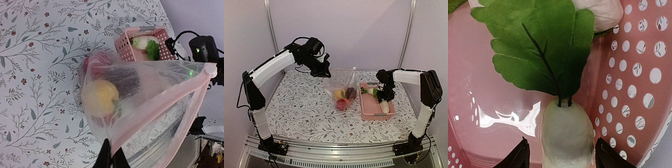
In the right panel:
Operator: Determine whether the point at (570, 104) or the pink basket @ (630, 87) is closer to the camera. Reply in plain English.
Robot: The point at (570, 104) and the pink basket @ (630, 87) differ in depth, and the closer of them is the pink basket @ (630, 87).
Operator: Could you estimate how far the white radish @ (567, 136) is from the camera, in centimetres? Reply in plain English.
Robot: Along the camera's viewing axis, the white radish @ (567, 136) is 8.2 cm out.
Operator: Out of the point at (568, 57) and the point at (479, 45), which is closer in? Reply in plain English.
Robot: When the point at (568, 57) and the point at (479, 45) are compared by distance to the camera, the closer is the point at (568, 57).
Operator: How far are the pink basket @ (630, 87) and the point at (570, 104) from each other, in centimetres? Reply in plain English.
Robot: The direct distance between the pink basket @ (630, 87) and the point at (570, 104) works out to 4.6 cm.
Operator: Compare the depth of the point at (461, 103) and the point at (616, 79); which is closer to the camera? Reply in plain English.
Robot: Weighing the point at (461, 103) against the point at (616, 79) for camera distance, the nearer is the point at (616, 79).
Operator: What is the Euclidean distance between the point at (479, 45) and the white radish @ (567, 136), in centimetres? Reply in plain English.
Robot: Straight-line distance, the point at (479, 45) to the white radish @ (567, 136): 11.5 cm.
